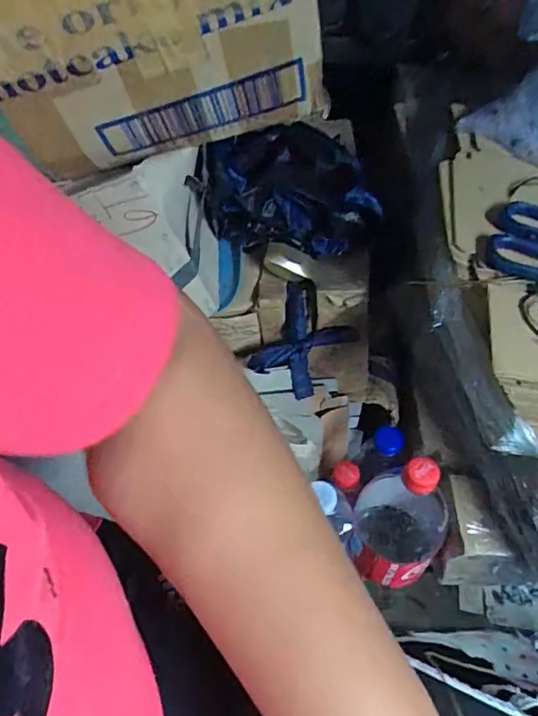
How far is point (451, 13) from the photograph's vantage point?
67.2 centimetres

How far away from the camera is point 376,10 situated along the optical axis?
68.4 centimetres

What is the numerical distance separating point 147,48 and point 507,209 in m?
0.293

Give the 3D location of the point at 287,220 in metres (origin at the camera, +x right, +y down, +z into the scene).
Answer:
(0.018, -0.134, 0.531)

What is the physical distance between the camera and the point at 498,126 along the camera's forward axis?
488 millimetres

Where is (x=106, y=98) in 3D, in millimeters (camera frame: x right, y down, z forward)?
(-113, -181, 381)

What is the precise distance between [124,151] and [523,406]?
34.9 cm

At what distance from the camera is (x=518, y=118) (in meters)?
0.479

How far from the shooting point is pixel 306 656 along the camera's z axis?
0.648 feet

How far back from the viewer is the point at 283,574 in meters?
0.204

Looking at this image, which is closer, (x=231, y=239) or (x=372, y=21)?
(x=231, y=239)

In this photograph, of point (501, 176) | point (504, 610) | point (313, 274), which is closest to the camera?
point (501, 176)

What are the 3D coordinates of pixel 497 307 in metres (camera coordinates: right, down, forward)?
(0.163, -0.036, 0.390)

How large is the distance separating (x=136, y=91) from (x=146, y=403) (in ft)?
0.866

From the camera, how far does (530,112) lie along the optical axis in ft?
1.550

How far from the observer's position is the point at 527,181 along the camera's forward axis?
46.4 cm

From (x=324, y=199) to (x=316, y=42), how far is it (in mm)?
144

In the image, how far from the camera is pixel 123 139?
0.418 m

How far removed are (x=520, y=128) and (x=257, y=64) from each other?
237 millimetres

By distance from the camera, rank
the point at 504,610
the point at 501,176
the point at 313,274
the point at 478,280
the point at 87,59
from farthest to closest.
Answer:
the point at 504,610 > the point at 313,274 > the point at 501,176 > the point at 478,280 > the point at 87,59

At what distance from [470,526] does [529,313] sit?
0.879ft

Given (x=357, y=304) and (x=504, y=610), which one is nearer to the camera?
(x=357, y=304)
